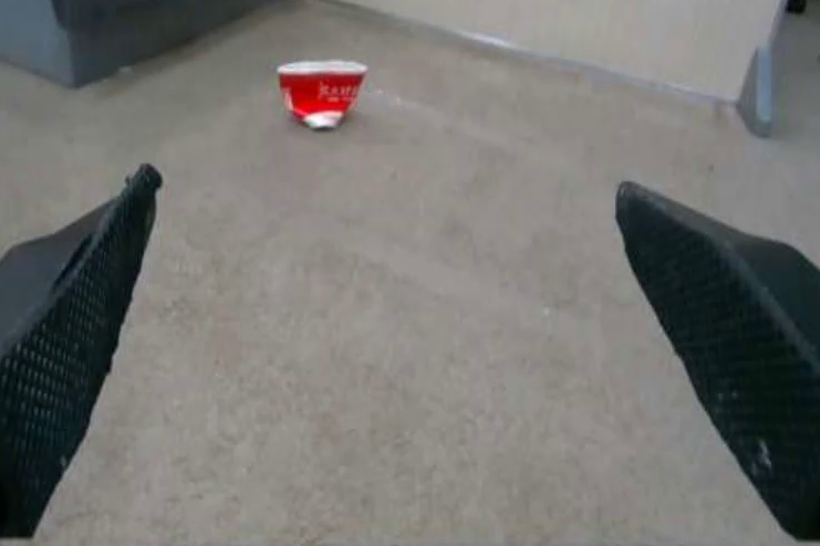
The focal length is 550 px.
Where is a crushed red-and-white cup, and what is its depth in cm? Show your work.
Pixel: (319, 90)
Edge pixels: (283, 95), (357, 95)
Apparent span = 357 − 283 = 74 px
Physical span ≈ 13.4 cm
Depth = focal length × physical span ÷ apparent span = 550 × 13.4 ÷ 74 = 99.6 cm
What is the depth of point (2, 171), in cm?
80.9
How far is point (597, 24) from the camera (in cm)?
130.3
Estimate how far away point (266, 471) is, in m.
0.474
